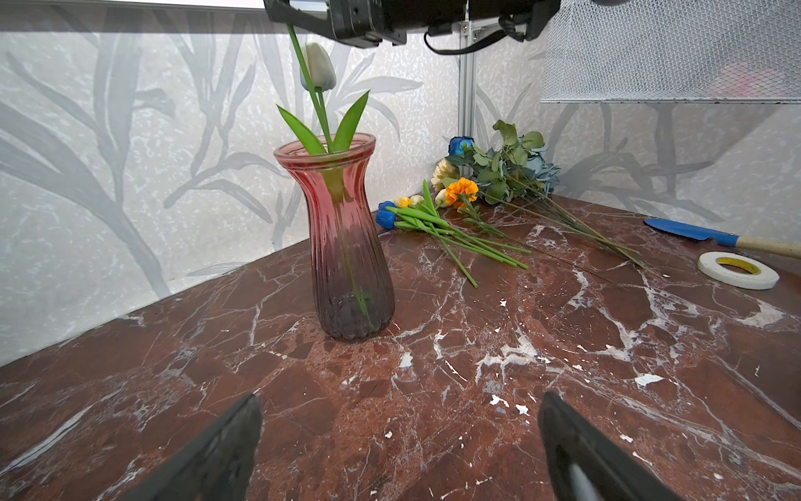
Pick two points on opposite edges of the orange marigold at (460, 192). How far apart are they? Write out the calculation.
Actual size ≈ 7.4 cm
Endpoints: (445, 200), (476, 185)
Apparent size = √((476 − 445)² + (200 − 185)²) = 34 px
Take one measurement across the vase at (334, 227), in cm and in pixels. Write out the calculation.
Actual size ≈ 20.4 cm
Endpoints: (325, 154), (349, 339)
Apparent size = √((349 − 325)² + (339 − 154)²) = 187 px
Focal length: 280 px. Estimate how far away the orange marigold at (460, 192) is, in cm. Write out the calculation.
Depth = focal length × actual size ÷ apparent size = 280 × 7.4 ÷ 34 = 60.9 cm
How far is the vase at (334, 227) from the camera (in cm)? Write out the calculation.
Depth = focal length × actual size ÷ apparent size = 280 × 20.4 ÷ 187 = 30.5 cm
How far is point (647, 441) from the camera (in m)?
0.23
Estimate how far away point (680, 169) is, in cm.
54.1
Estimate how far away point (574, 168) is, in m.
0.68
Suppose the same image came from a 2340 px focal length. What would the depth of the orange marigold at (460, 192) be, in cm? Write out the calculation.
Depth = focal length × actual size ÷ apparent size = 2340 × 7.4 ÷ 34 = 509.3 cm
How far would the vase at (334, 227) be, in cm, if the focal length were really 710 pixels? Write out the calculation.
Depth = focal length × actual size ÷ apparent size = 710 × 20.4 ÷ 187 = 77.5 cm
